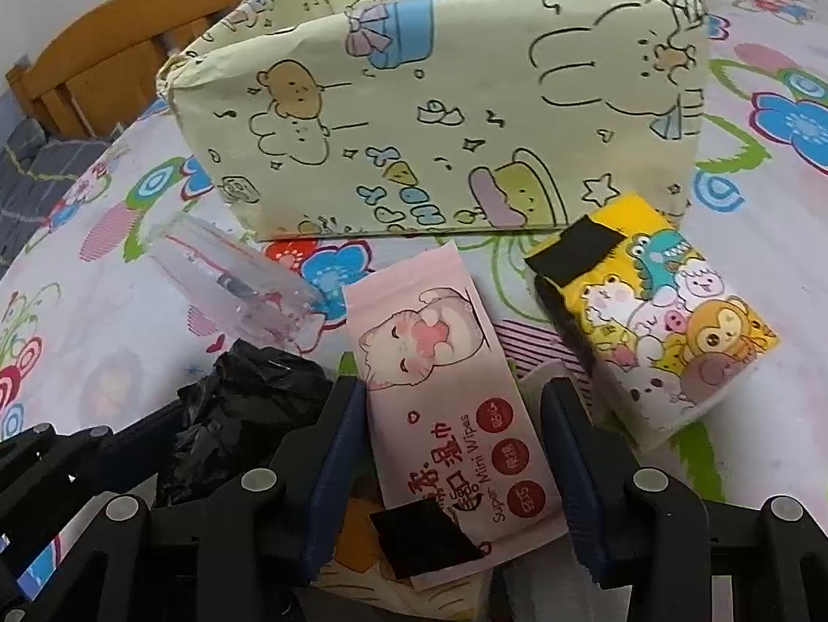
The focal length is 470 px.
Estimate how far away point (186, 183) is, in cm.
28.0
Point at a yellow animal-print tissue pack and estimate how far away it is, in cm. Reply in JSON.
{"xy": [659, 327], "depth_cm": 12.5}
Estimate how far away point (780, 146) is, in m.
0.202
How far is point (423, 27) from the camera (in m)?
0.124
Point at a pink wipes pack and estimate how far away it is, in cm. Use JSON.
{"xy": [455, 439], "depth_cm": 10.4}
